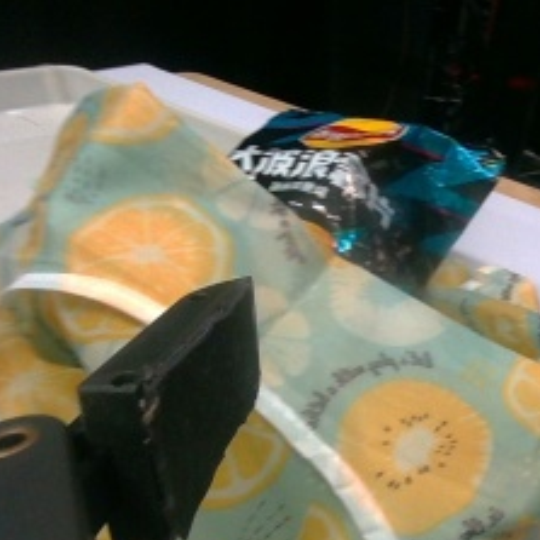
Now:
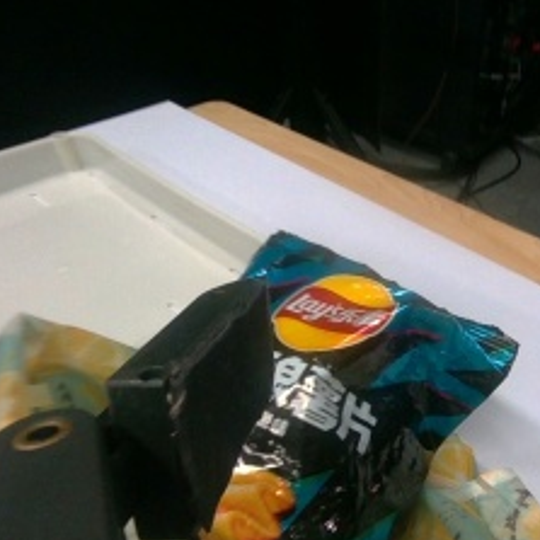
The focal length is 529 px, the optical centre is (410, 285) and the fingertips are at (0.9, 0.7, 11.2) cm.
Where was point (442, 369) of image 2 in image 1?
[441, 186]
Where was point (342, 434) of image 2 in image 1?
[371, 209]
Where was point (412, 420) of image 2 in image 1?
[416, 236]
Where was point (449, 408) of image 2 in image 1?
[446, 224]
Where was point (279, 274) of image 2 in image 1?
[295, 122]
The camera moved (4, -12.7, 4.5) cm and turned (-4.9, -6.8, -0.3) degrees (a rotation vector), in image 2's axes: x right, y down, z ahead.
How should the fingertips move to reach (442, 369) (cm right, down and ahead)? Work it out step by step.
Match in image 1: (441, 186)
Lens distortion: small
With the camera's turn undone = (441, 186) rotated by (4.9, 6.8, 0.3) degrees = (507, 137)
Parallax in y = 137 − 369 = -232 px
Pixels from centre = 137 − 285 = -148 px
Depth = (focal length × move down − pixels from centre × move ahead) / parallax = (529 × (-12.7) − (-148) × 4.5) / (-232) = (-6718.3 − (-666)) / (-232) = -6052.3 / (-232) = 26.1 cm
Right of the camera = (x − centre x) × depth / focal length = (442 − 410) × 26.1 / 529 = 1.6 cm
Down from the camera = (y − centre y) × depth / focal length = (369 − 285) × 26.1 / 529 = 4.1 cm
Offset = (right, down, depth) − fingertips = (1.6, 4.1, 26.1) − (0.9, 0.7, 11.2) = (0.7, 3.4, 14.9) cm
Between the fingers? no
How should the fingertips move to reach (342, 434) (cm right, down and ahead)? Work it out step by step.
Match in image 1: (371, 209)
Lens distortion: small
With the camera's turn undone = (371, 209) rotated by (4.9, 6.8, 0.3) degrees = (434, 162)
Parallax in y = 162 − 434 = -272 px
Pixels from centre = 162 − 285 = -123 px
Depth = (focal length × move down − pixels from centre × move ahead) / parallax = (529 × (-12.7) − (-123) × 4.5) / (-272) = (-6718.3 − (-553.5)) / (-272) = -6164.8 / (-272) = 22.7 cm
Right of the camera = (x − centre x) × depth / focal length = (342 − 410) × 22.7 / 529 = -2.9 cm
Down from the camera = (y − centre y) × depth / focal length = (434 − 285) × 22.7 / 529 = 6.4 cm
Offset = (right, down, depth) − fingertips = (-2.9, 6.4, 22.7) − (0.9, 0.7, 11.2) = (-3.8, 5.7, 11.5) cm
Between the fingers? no
